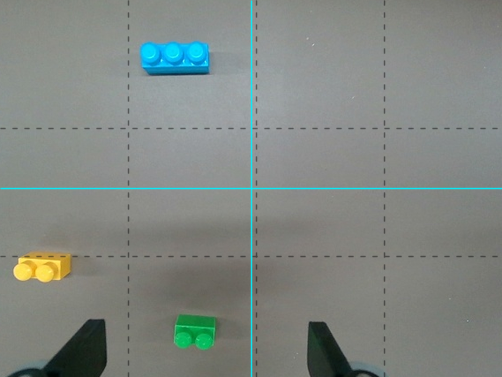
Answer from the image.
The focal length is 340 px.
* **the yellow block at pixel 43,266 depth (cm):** 49.5
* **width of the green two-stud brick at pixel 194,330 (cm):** 6.4
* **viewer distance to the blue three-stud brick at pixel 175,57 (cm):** 46.2
